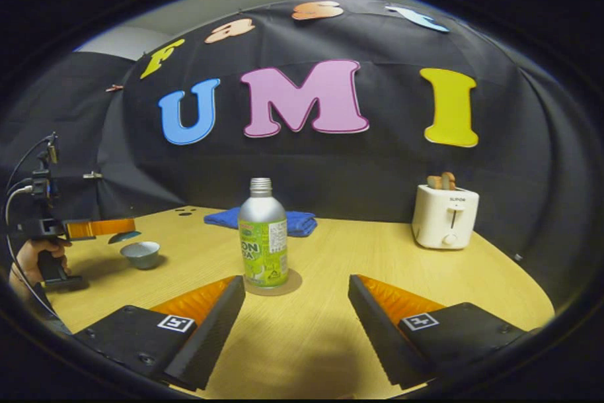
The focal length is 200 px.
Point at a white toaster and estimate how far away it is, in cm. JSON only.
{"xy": [444, 216], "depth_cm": 33.7}
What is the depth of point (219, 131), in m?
0.600
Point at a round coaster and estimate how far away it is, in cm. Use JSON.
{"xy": [293, 283], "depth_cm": 27.9}
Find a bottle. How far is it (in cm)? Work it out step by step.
Location: (264, 236)
Opposite edges: (238, 233), (286, 231)
Span in pixels = sqrt((286 - 238)^2 + (233 - 231)^2) = 48 px
Actual span ≈ 6.3 cm
Depth = focal length * actual span / span in pixels = 200 * 6.3 / 48 = 26.2 cm
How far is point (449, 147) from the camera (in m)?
0.405
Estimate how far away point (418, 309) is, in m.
0.081
